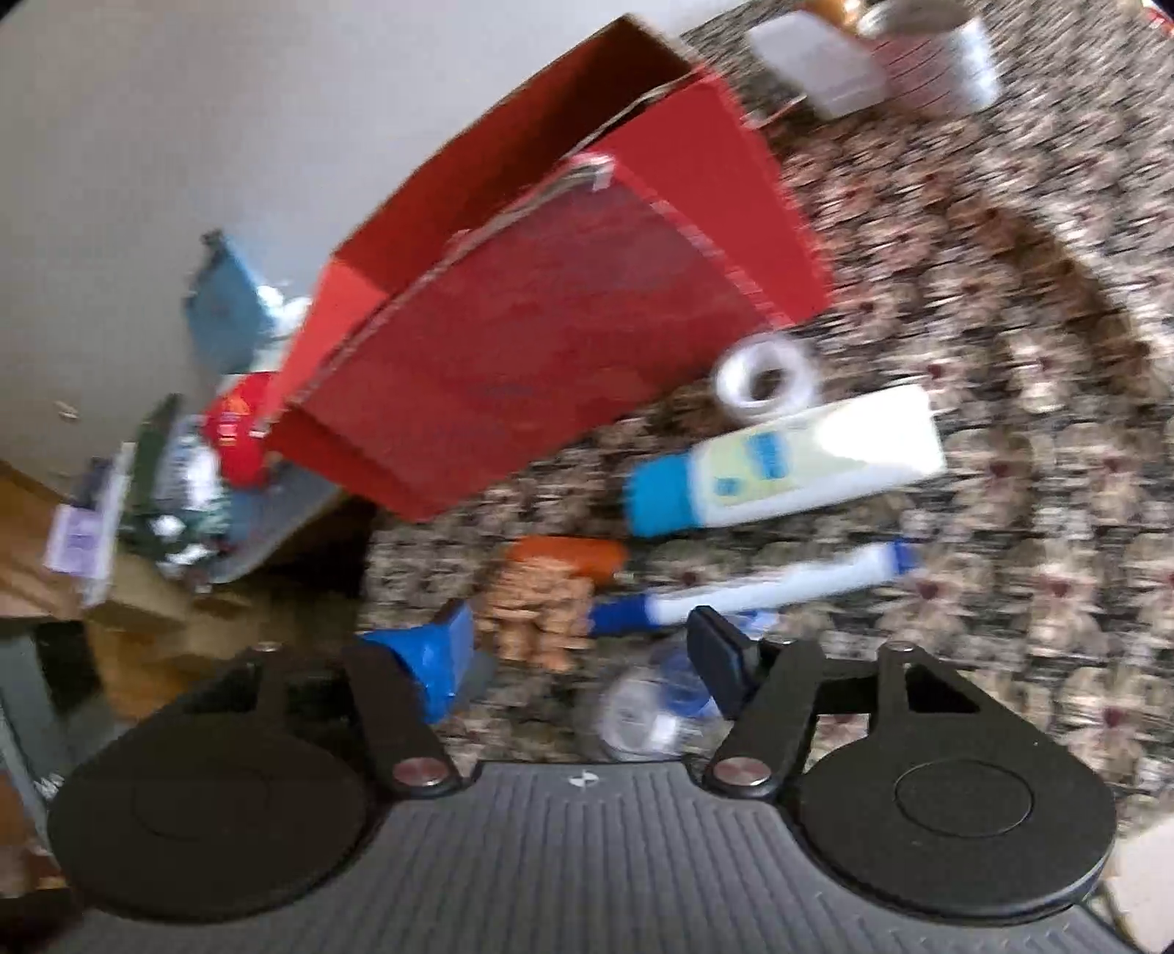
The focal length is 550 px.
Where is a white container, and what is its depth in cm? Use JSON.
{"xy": [878, 442], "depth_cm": 16.4}
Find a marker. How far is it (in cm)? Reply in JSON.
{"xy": [870, 564], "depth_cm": 15.8}
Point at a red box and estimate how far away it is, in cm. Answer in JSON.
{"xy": [577, 256], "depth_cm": 20.1}
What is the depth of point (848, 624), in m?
0.163
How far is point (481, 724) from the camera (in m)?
0.241
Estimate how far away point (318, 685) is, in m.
0.075
